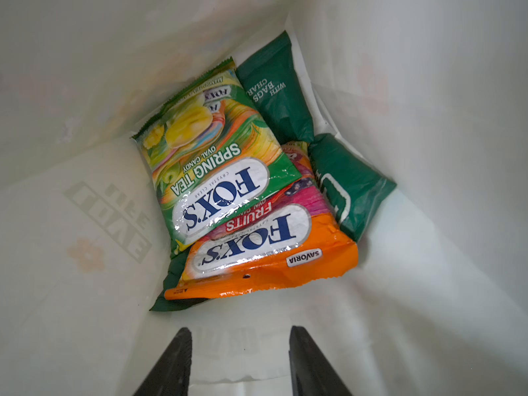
A gripper starting at the camera moves straight at a fixed speed. Which of the orange packet seen at (281, 246) or the dark green crisp packet seen at (267, 76) takes less time to reach?
Options: the dark green crisp packet | the orange packet
the orange packet
If an editor dragged the two together until they overlapped, respecting occlusion by depth, which of the dark green crisp packet seen at (267, 76) or the orange packet seen at (281, 246) would stay fully visible?
Options: the orange packet | the dark green crisp packet
the orange packet
